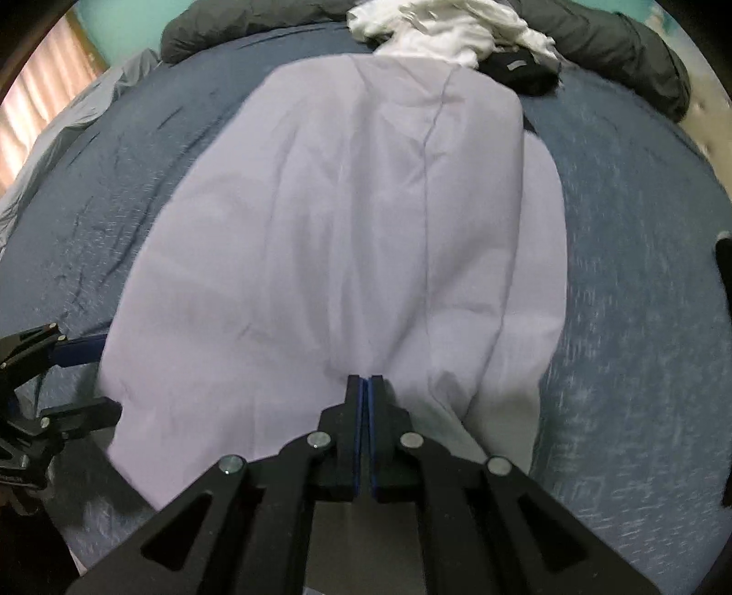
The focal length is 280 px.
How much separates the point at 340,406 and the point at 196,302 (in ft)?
0.33

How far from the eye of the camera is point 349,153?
0.471ft

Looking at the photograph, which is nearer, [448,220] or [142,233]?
[448,220]

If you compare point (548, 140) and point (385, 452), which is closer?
point (385, 452)

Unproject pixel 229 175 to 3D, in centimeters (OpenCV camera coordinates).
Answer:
(-9.1, -9.1, 15.4)

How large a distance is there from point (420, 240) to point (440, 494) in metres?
0.10

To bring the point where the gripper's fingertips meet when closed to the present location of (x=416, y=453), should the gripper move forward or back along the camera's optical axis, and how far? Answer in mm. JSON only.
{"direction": "back", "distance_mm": 59}

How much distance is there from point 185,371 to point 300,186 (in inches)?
4.85

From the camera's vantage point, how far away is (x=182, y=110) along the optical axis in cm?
27.0

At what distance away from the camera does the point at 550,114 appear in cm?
21.5

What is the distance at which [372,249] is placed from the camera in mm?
128

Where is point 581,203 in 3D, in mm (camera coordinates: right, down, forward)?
(163, -82, 153)

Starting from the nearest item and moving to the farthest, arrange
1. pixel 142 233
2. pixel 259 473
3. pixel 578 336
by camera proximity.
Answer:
pixel 259 473
pixel 578 336
pixel 142 233

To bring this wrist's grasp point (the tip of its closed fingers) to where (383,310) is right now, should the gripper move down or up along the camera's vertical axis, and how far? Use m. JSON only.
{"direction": "up", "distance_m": 0.037}

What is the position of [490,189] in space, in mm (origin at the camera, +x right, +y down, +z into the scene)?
(61, -60, 119)

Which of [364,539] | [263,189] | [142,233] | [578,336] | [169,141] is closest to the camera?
[364,539]

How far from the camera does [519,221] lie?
119 mm

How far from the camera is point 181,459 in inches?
4.35

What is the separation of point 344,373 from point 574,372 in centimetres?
11.5

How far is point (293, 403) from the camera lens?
0.391ft

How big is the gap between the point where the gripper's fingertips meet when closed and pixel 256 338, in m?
0.06

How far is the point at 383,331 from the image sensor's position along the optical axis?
11.8 centimetres

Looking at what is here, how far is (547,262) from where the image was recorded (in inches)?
4.40

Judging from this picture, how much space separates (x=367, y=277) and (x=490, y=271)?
0.06 m

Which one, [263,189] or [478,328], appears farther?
[263,189]

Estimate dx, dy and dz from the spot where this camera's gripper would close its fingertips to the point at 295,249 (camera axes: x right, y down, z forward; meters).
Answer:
(-0.037, -0.068, 0.007)

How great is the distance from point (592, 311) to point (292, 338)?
0.539ft
